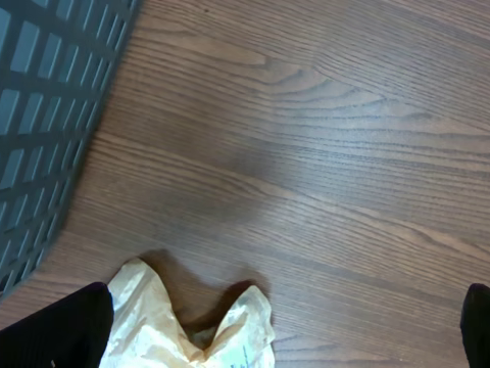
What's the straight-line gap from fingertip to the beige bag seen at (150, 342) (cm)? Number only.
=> 27.4
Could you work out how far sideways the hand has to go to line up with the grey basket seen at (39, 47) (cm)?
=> 13.6 to the left
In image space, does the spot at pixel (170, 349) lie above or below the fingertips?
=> below
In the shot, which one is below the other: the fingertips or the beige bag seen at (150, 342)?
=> the beige bag seen at (150, 342)
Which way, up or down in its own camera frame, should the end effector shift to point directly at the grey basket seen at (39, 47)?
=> up
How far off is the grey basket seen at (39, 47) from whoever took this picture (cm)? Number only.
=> 18.4
